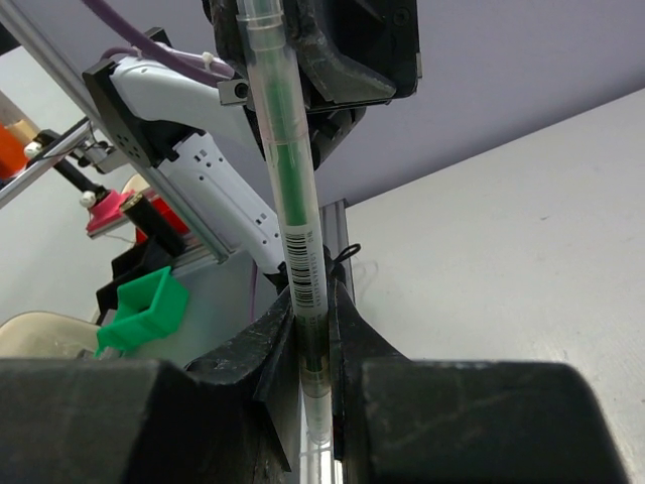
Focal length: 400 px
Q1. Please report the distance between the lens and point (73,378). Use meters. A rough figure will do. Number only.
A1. 0.03

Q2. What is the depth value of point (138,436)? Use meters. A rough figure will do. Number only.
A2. 0.03

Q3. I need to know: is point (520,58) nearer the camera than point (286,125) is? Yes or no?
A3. No

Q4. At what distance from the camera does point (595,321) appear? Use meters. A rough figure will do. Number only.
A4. 0.45

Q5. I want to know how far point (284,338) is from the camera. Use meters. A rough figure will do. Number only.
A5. 0.09

